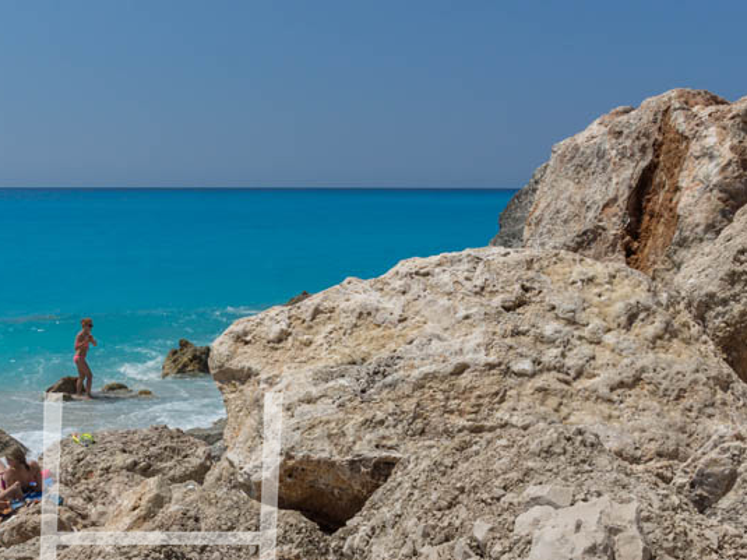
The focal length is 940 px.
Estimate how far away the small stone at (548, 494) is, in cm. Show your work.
Edge pixels: (522, 496), (573, 496)
Actual size ≈ 14.3 cm
Size in pixels = 573 − 522 = 51 px
Depth = focal length × actual size / size in pixels = 940 × 14.3 / 51 = 263.6 cm
